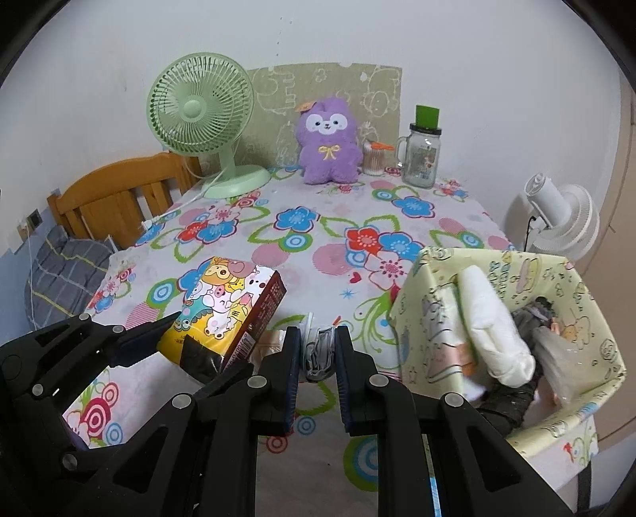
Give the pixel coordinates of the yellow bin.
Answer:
(556, 302)

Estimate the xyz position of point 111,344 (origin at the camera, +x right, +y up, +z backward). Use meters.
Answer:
(-0.106, -0.037, -0.090)

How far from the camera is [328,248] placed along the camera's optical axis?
338mm

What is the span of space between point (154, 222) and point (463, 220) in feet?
2.065

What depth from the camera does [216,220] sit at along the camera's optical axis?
1.384ft

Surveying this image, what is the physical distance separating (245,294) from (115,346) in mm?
80

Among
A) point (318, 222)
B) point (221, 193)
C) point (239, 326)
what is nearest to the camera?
point (239, 326)

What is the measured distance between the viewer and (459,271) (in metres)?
0.175

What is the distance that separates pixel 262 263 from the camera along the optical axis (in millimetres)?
322

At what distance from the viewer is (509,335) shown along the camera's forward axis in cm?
11.9

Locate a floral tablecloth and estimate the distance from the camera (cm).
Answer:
(318, 247), 34.3 cm

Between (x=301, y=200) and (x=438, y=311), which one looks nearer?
(x=438, y=311)

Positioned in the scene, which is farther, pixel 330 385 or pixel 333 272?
pixel 333 272

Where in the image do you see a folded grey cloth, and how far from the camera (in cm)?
(318,350), 11.4 cm

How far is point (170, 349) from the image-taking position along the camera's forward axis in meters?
0.112

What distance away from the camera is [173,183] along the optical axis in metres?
0.642

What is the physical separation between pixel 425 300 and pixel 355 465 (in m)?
0.136

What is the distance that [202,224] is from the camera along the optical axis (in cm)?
41.1

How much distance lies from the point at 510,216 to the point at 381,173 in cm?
53.8

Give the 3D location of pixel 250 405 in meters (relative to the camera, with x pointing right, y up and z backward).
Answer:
(-0.021, -0.042, -0.067)
